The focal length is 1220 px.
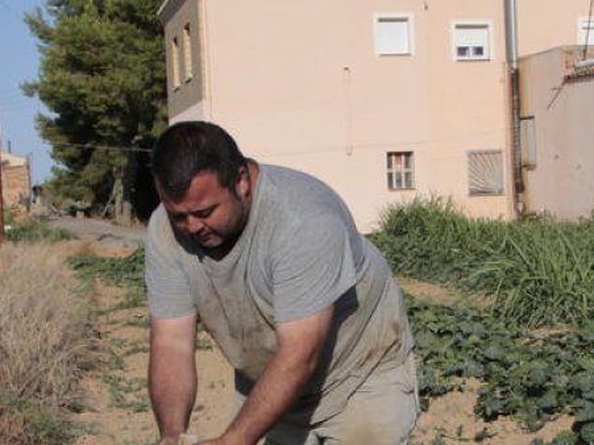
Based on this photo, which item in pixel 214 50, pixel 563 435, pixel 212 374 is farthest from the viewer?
pixel 214 50

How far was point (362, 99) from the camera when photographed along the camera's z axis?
26.5 meters

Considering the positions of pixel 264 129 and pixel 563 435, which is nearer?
pixel 563 435

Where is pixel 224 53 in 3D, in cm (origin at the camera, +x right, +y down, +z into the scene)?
(-148, -352, 2569)

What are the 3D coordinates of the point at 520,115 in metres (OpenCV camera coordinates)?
(5.04, -2.43, 27.13)

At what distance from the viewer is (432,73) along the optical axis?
88.8 ft

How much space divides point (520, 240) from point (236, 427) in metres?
9.50

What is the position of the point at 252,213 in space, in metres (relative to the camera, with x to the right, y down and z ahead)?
(-0.12, -0.02, 3.34)

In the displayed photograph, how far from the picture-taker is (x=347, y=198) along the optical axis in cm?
2595

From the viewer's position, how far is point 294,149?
26.1 meters

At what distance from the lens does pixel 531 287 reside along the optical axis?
32.1 feet

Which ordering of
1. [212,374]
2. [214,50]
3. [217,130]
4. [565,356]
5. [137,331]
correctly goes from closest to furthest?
[217,130] < [565,356] < [212,374] < [137,331] < [214,50]

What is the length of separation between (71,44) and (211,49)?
14.4 m

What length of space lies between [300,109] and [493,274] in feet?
51.3

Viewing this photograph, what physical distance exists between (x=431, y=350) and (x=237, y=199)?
5.09 m

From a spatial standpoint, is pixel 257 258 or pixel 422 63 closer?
pixel 257 258

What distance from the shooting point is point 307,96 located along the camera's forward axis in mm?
26154

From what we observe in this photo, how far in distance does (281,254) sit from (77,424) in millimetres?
4398

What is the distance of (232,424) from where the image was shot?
315 centimetres

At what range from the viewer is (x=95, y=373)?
916 centimetres

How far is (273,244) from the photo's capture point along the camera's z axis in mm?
3264

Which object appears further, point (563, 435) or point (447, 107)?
point (447, 107)

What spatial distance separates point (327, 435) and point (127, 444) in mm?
3322
